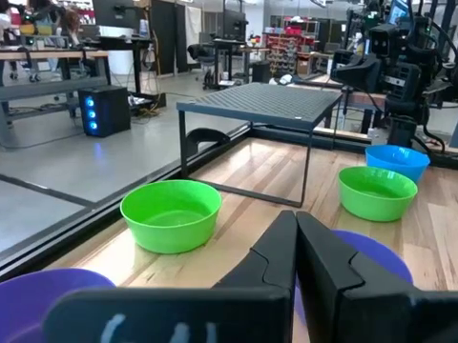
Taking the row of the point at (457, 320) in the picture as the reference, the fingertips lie above it.
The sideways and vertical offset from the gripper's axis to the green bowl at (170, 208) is 15 cm left and 13 cm down.
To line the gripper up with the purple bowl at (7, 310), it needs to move 21 cm left.
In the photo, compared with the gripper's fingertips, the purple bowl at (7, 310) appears lower.
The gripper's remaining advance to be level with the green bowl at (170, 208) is 29 cm.
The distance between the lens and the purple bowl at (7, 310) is 24 cm.
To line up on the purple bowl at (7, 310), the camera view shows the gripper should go down.
